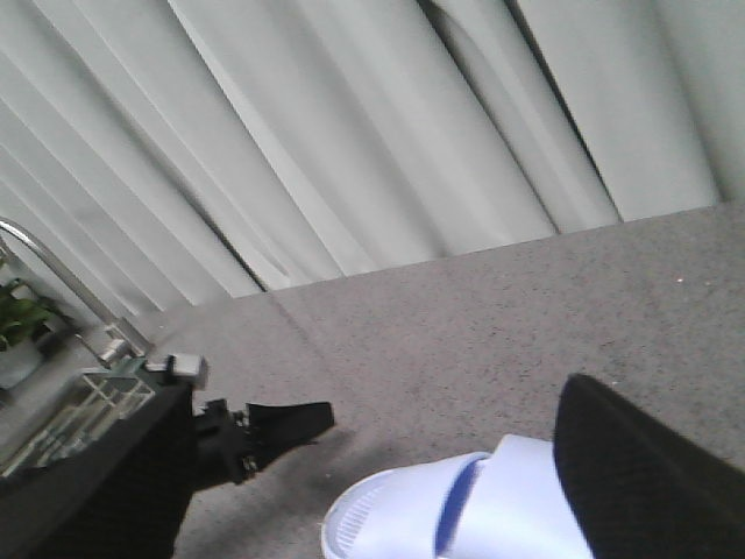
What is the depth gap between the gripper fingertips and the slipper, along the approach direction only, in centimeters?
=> 14.8 cm
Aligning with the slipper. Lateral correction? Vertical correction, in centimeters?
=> 5.7 cm right / 16.1 cm down
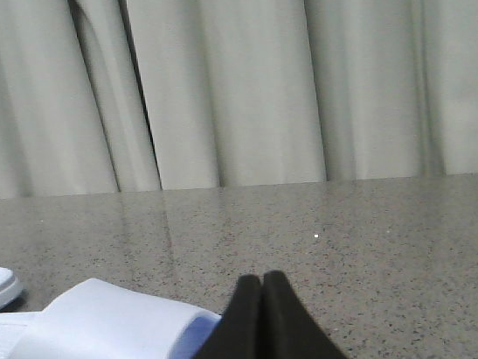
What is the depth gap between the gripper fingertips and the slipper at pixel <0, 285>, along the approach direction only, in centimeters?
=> 21.0 cm
